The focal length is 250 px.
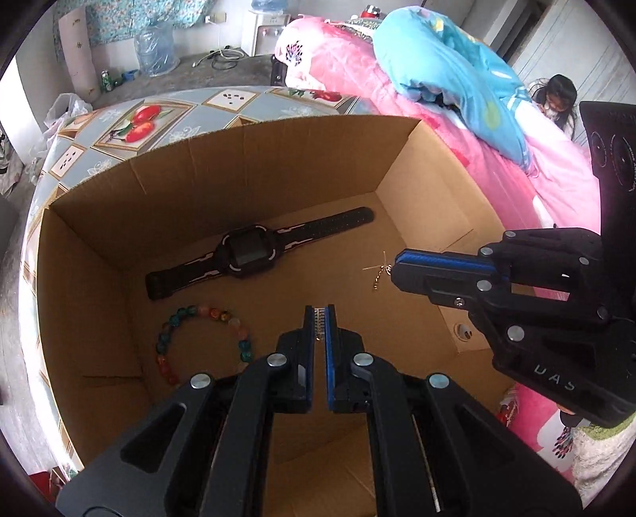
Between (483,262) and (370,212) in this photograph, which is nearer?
(483,262)

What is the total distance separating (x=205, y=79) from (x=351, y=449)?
1677mm

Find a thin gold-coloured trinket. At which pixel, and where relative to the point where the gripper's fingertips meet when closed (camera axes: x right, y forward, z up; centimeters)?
(382, 270), offset (6.2, 10.9, 1.8)

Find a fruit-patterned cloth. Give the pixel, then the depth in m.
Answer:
(135, 123), 0.251 m

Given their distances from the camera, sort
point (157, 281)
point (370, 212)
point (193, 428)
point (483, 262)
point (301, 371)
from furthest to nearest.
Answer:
point (370, 212), point (157, 281), point (483, 262), point (301, 371), point (193, 428)

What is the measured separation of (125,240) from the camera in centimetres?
14.8

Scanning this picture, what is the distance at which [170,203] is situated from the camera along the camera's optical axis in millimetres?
149

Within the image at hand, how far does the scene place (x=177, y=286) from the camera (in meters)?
0.182

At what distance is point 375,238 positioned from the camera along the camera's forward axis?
0.253 metres

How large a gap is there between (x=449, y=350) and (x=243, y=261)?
0.736ft

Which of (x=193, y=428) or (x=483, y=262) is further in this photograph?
(x=483, y=262)

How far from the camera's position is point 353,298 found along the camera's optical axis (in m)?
0.220

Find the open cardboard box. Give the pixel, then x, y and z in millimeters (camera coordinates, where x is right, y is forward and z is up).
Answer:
(254, 167), at (-47, 164, 61)

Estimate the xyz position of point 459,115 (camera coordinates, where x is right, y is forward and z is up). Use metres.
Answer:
(0.284, 0.381, 0.280)

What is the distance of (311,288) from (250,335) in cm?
6.7

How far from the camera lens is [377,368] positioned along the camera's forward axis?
7.4 centimetres

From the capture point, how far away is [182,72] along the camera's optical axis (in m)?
1.085

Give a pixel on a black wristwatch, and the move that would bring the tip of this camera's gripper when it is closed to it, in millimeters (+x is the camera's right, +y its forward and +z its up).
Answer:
[254,255], offset (-55, 70, 33)

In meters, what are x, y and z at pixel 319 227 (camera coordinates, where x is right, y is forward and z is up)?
(0.000, 0.238, 0.025)

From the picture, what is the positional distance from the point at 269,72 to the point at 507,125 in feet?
4.731

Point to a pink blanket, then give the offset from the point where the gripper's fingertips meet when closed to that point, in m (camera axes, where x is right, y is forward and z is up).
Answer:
(514, 170), offset (0.414, 0.244, 0.212)

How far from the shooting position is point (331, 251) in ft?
0.770
